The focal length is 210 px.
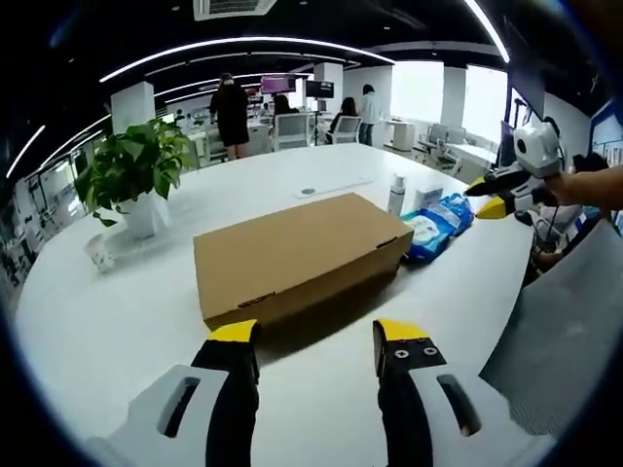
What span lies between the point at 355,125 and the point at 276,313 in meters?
3.27

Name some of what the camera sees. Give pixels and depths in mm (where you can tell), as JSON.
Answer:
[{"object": "closed brown cardboard shoe box", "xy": [292, 255], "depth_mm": 243}, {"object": "white table", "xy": [107, 331]}, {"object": "blue wipes pack", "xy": [433, 226], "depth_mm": 402}, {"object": "white spray bottle", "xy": [396, 193], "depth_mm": 418}, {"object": "potted plant", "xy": [136, 170]}]

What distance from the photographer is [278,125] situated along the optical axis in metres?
2.33

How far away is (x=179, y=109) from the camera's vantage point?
168.95 inches

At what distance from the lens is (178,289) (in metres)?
0.30

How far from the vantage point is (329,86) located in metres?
3.33

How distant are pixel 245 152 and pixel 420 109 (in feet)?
15.09

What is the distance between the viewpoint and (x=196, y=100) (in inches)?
183.27

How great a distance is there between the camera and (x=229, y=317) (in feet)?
0.58

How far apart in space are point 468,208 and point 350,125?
113.49 inches

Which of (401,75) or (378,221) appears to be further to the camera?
(401,75)

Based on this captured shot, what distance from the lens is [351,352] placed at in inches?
8.94

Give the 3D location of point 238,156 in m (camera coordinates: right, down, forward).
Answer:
(-1.115, -1.061, 2.592)

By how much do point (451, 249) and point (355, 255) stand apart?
0.29m

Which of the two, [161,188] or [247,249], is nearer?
[247,249]

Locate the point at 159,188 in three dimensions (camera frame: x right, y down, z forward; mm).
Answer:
(-331, -91, 325)

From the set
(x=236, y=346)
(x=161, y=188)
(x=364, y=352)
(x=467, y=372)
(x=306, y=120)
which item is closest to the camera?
(x=467, y=372)

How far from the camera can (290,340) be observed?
0.24 m
